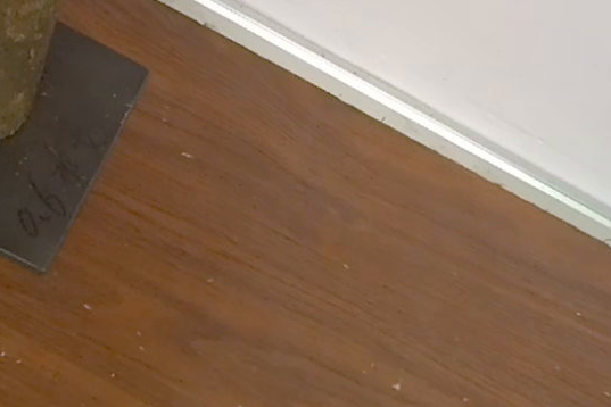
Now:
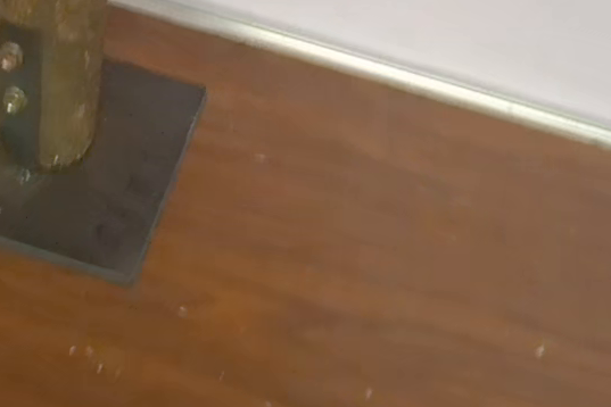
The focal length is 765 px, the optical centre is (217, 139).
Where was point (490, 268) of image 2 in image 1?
[372, 299]
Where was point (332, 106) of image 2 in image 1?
[265, 108]
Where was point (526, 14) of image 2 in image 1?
[463, 52]
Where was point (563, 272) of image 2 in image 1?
[435, 311]
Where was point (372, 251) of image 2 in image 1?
[270, 268]
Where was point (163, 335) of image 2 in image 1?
[65, 329]
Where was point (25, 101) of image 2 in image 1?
out of view
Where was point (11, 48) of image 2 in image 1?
out of view
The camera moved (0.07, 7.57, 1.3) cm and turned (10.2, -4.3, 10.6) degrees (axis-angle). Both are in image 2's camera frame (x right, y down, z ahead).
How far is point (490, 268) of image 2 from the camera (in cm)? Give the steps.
In image 1: (372, 299)
Lens distortion: small, but non-square pixels can throw off triangulation
Estimated depth ≈ 38.8 cm
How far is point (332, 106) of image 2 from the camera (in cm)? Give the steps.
In image 1: (265, 108)
Lens distortion: small
Without the rotation = (265, 108) rotated by (-10.2, 4.3, -10.6) degrees = (330, 231)
Disparity in y = 231 - 106 = 125 px
Pixels from centre = 231 - 139 = 92 px
Depth = (focal length × move down - pixels from centre × move ahead) / disparity = (765 × 7.57 - 92 × 1.3) / 125 = (5791.05 - 119.6) / 125 = 5671.45 / 125 = 45.4 cm
